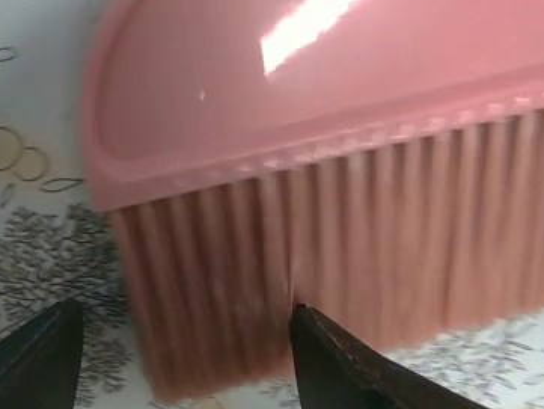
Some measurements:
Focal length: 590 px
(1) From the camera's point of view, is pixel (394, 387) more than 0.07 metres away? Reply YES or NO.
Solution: YES
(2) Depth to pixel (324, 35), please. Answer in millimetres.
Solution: 125 millimetres
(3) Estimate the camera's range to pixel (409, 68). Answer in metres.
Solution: 0.133 metres
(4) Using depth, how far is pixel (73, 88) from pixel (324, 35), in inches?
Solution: 2.1 inches
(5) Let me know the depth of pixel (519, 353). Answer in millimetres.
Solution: 192 millimetres
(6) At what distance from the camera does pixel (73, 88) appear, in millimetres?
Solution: 121 millimetres
